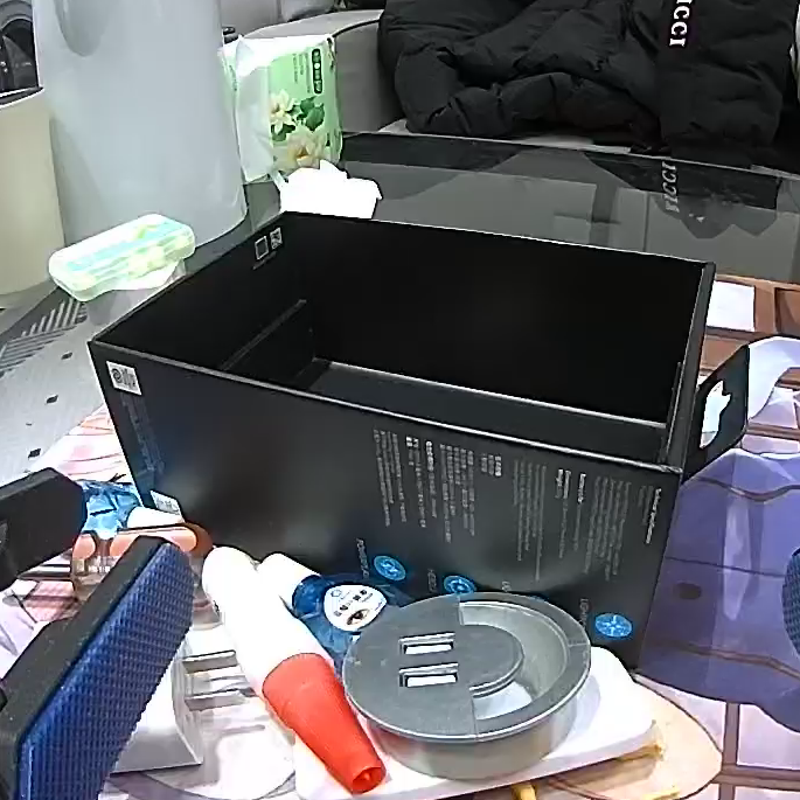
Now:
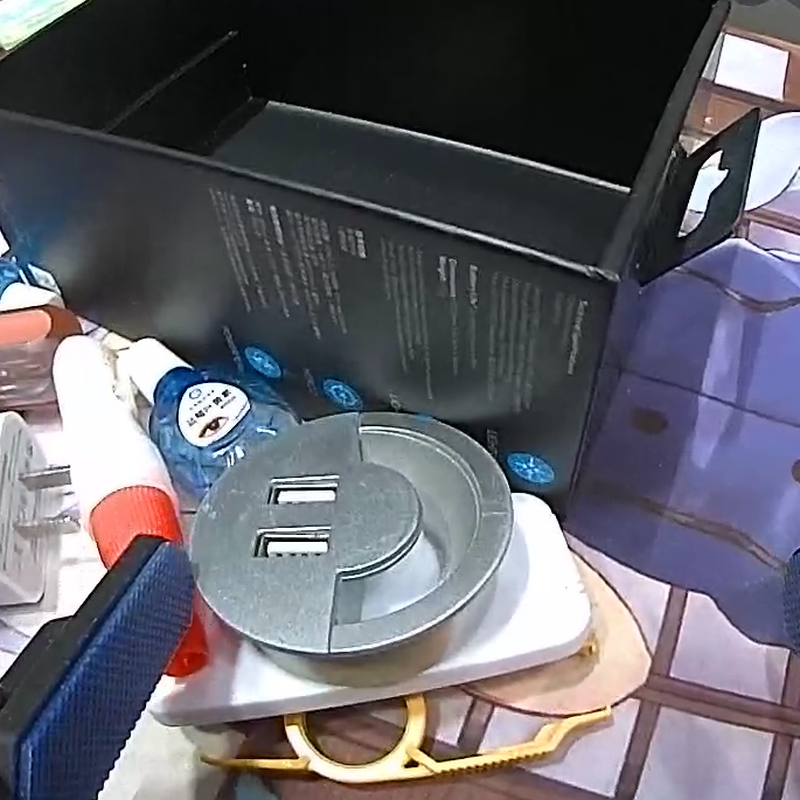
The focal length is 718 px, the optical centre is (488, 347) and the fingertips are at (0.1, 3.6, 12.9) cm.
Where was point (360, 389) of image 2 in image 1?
[474, 579]
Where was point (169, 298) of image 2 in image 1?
[296, 517]
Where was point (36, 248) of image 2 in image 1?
[163, 475]
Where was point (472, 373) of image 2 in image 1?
[574, 552]
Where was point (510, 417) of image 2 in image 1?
[601, 583]
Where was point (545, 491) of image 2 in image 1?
[620, 643]
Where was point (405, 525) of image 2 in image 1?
[512, 660]
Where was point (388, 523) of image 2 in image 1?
[499, 659]
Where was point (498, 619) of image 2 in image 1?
[582, 725]
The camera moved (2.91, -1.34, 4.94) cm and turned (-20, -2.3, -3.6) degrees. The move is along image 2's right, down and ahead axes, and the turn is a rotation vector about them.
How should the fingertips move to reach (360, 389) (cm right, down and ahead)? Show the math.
Match in image 1: (474, 579)
Lens distortion: small
With the camera's turn undone = (474, 579) rotated by (20, 2.3, 3.6) degrees = (497, 320)
Disparity in x = 497 - 360 = 137 px
Pixels from centre = 497 - 488 = 9 px
Depth = (focal length * move right - pixels from centre * move ahead) / disparity = (718 * 2.91 - 9 * 4.94) / 137 = (2089.38 - 44.46) / 137 = 2044.92 / 137 = 14.9 cm
Right of the camera = (x - centre x) * depth / focal length = (360 - 488) * 14.9 / 718 = -2.7 cm
Down from the camera = (y - centre y) * depth / focal length = (389 - 347) * 14.9 / 718 = 0.9 cm
Offset = (right, down, depth) - fingertips = (-2.7, 0.9, 14.9) - (0.1, 3.6, 12.9) = (-2.8, -2.7, 2.0) cm
Between the fingers? no
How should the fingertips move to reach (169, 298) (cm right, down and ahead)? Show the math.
Match in image 1: (296, 517)
Lens distortion: too large to triangulate
Depth by eye: about 15.6 cm
Right of the camera: about -7.5 cm
Down from the camera: about -1.2 cm
Offset = (right, down, depth) - fingertips = (-7.5, -1.2, 15.6) - (0.1, 3.6, 12.9) = (-7.6, -4.8, 2.7) cm
Between the fingers? no
